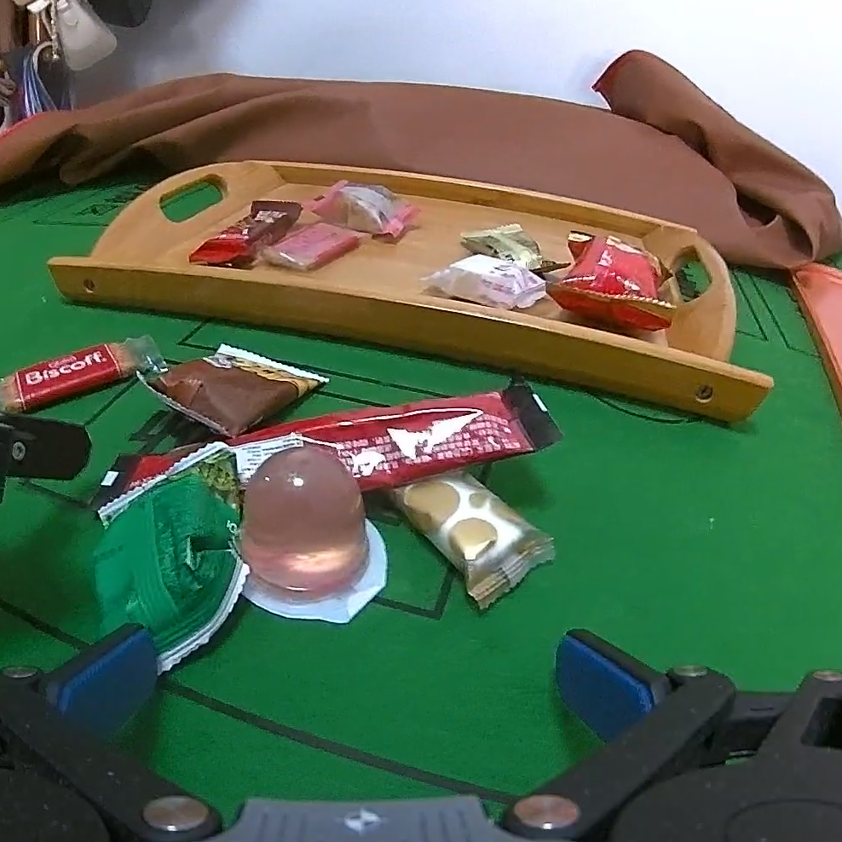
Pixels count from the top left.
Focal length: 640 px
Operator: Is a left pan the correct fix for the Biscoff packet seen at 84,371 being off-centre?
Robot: yes
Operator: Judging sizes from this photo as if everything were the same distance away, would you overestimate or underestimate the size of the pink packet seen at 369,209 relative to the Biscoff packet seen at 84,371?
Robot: underestimate
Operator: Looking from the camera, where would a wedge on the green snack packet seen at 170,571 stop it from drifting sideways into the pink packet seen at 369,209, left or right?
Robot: right
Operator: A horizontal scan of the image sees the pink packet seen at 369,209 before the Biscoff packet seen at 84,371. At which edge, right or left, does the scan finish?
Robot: left
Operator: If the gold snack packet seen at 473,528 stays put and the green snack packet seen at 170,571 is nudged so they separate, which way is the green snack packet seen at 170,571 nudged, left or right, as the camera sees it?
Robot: left
